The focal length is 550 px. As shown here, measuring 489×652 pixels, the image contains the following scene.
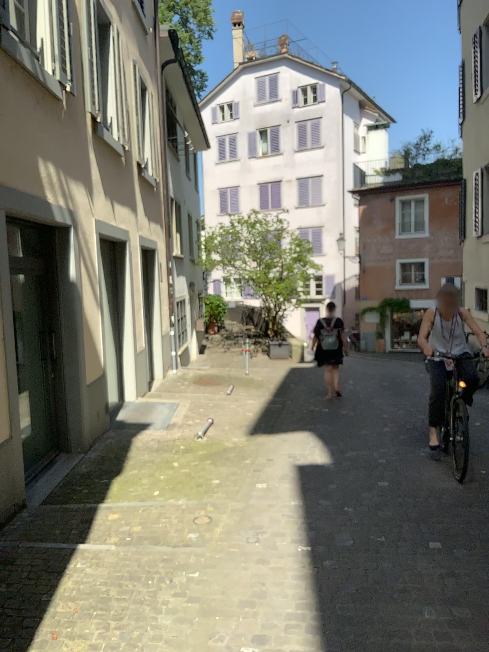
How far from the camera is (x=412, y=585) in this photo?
2873mm

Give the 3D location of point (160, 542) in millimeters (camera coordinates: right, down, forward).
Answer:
(-550, 1411, 3549)

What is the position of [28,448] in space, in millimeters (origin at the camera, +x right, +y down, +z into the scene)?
(-1883, 1075, 4754)

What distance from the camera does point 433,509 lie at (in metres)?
3.97

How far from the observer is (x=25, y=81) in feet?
15.5

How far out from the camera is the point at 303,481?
15.5 feet

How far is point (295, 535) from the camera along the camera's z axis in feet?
11.8

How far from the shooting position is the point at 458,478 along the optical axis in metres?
4.66

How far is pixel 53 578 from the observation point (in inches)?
118

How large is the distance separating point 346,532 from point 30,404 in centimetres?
289

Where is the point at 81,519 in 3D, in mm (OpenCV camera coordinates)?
(-1192, 1421, 3992)

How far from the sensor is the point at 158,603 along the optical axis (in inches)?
109

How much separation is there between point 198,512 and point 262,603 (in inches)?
56.5

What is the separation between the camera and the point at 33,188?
476 cm

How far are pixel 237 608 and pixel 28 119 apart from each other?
4164 millimetres
